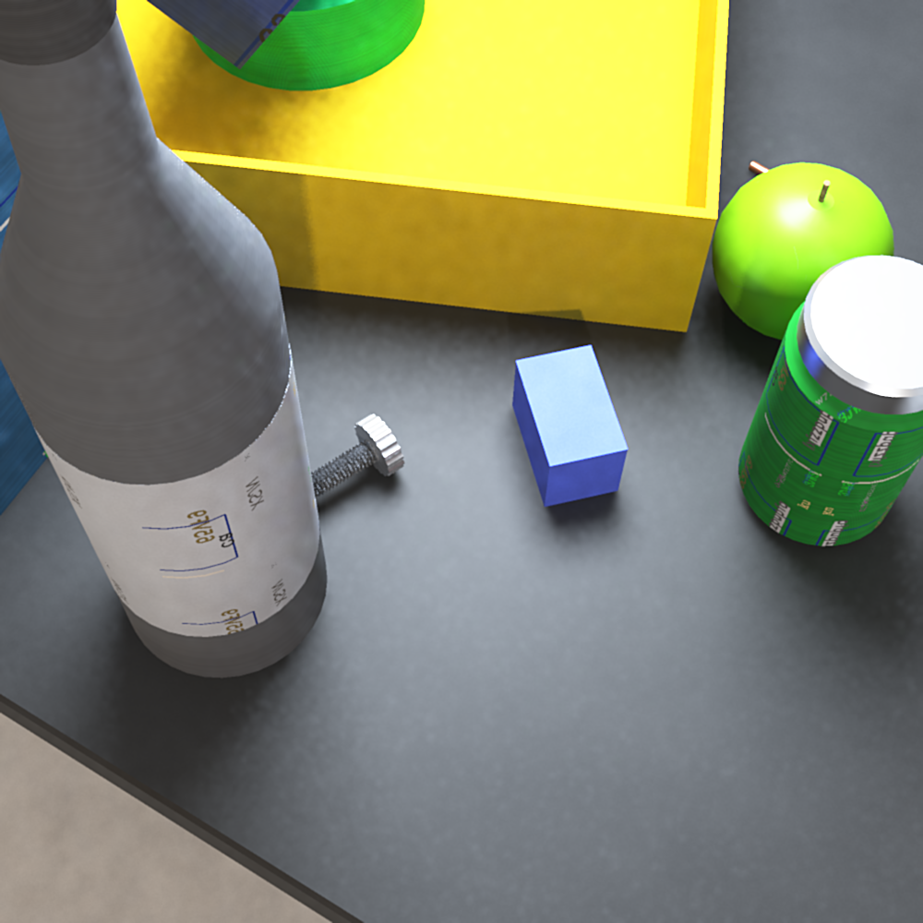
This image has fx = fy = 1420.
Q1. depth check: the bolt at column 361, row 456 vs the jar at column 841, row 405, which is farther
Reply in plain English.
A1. The bolt is more distant.

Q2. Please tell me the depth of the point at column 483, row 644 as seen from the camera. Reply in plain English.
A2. Roughly 0.527 meters.

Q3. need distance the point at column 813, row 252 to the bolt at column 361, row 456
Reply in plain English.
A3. Estimated: 0.189 meters.

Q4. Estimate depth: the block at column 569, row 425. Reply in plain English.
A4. Around 0.535 meters.

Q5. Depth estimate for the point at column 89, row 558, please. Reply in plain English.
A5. Somewhere near 0.542 meters.

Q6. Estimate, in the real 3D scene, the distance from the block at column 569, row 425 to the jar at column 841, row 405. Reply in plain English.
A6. Estimated: 0.108 meters.

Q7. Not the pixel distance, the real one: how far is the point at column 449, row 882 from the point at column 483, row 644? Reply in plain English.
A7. Around 0.088 meters, point to point.

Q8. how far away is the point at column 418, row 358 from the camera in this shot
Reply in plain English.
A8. That's 0.588 meters.

